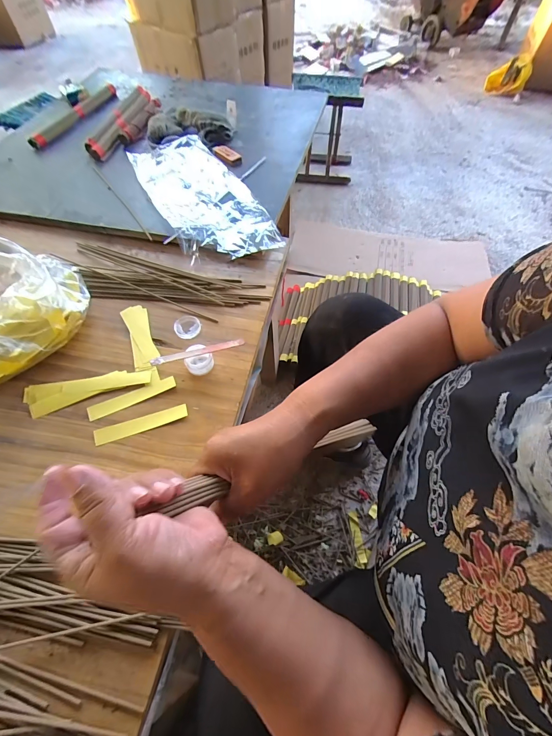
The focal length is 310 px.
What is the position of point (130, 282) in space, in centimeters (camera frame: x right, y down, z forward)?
(-23.4, -13.4, 51.2)

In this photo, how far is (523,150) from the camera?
154.2cm

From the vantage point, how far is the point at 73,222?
589 mm

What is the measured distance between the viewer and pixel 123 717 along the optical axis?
23.2cm

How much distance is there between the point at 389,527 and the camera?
0.228 metres

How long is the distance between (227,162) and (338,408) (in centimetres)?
65.0

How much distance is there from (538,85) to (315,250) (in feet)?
6.405

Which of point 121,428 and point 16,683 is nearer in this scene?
point 16,683

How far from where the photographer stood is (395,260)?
1.152m

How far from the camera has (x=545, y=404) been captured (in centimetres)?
14.1

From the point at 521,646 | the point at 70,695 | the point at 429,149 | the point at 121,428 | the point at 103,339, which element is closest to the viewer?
the point at 521,646

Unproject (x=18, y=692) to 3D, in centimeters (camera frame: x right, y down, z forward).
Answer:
(-21.3, 27.0, 24.1)

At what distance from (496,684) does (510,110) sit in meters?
2.554

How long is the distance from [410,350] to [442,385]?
43 mm

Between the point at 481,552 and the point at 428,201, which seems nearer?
the point at 481,552

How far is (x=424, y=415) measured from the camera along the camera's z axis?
240 mm

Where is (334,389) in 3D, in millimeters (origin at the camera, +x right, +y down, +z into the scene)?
(48, 19, 251)

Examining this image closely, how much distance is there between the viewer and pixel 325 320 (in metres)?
0.452

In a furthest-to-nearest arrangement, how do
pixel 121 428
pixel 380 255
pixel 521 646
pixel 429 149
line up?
pixel 429 149
pixel 380 255
pixel 121 428
pixel 521 646

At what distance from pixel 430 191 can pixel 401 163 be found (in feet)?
0.787

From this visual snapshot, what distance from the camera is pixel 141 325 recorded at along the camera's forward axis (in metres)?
0.464

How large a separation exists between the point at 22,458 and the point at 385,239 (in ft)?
4.080

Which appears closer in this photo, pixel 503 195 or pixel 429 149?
pixel 503 195
